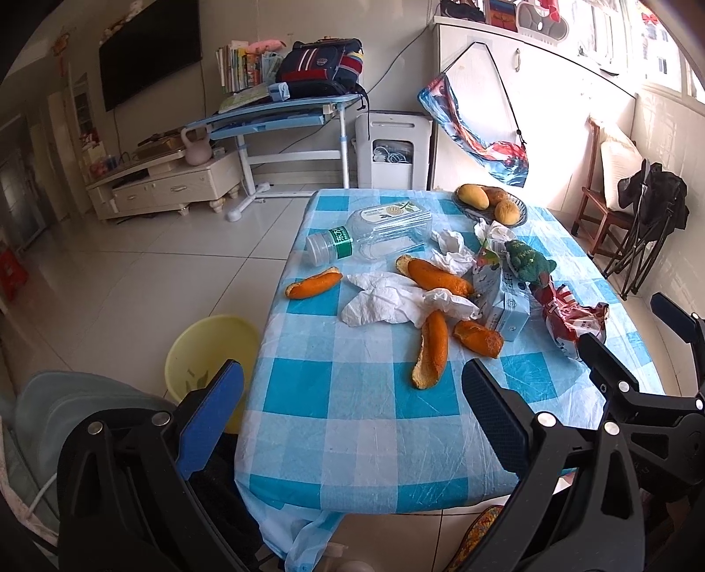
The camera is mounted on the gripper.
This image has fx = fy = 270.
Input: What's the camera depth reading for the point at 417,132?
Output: 108.9 cm
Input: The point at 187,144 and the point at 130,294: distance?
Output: 86.3 cm
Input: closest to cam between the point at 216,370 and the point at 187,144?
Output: The point at 216,370
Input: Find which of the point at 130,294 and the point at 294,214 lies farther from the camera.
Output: The point at 294,214
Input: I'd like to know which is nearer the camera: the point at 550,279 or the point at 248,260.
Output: The point at 550,279
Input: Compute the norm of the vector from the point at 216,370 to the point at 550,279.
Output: 67.7 cm
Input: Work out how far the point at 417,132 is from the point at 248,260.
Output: 95.7 cm
